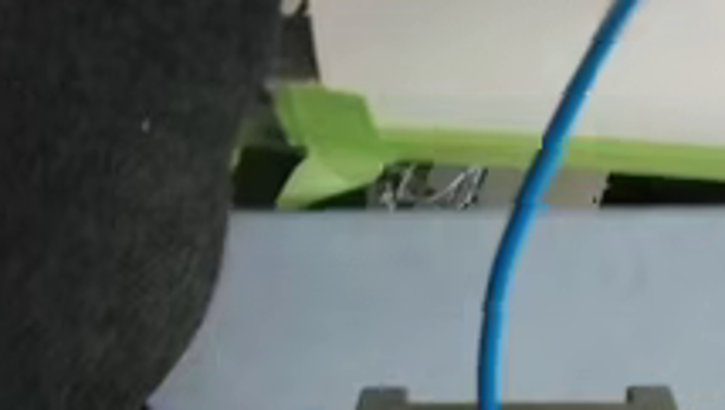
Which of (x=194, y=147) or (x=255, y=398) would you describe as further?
(x=255, y=398)

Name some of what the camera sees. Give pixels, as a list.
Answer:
- blue cable [540,184]

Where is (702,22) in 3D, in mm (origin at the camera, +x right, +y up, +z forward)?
(150, 81, 446)

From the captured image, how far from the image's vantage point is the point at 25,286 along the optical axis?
0.378 m

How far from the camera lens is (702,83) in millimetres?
471

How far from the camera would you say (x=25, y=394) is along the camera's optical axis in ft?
1.272

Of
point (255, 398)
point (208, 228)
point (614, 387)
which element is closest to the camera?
point (208, 228)

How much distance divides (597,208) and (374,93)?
13.9 centimetres

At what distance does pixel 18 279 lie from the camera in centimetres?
37.7

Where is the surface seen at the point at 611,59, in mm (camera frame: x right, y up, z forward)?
(118, 70, 483)

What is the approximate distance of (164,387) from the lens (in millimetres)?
769

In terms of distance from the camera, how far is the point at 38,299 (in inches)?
14.96

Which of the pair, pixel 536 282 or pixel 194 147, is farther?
pixel 536 282

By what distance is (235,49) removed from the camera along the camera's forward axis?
531 mm

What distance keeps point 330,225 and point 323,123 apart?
0.061m

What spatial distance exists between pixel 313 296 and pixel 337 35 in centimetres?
16.8

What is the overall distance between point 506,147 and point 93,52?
22.4 centimetres

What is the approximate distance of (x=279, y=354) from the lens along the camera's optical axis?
69.5 cm
